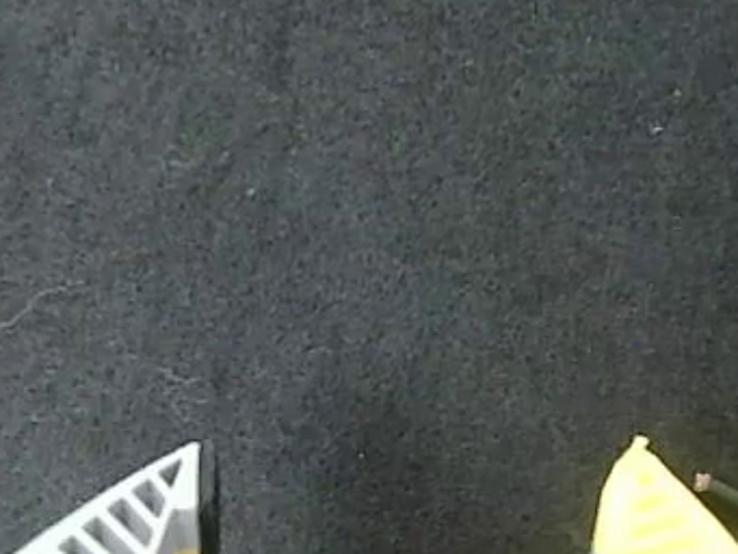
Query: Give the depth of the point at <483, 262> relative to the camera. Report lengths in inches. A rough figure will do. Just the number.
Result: 7
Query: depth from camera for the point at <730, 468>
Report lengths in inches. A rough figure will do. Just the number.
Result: 7
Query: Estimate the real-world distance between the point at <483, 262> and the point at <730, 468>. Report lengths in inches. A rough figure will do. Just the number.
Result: 2
